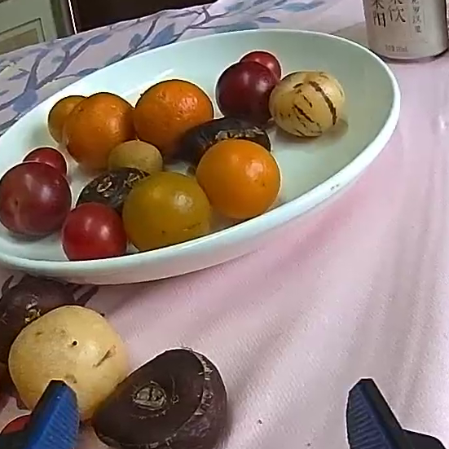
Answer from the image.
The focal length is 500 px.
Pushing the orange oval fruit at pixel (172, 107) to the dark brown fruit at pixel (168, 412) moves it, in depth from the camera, closer
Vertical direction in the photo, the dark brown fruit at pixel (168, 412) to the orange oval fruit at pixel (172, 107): up.
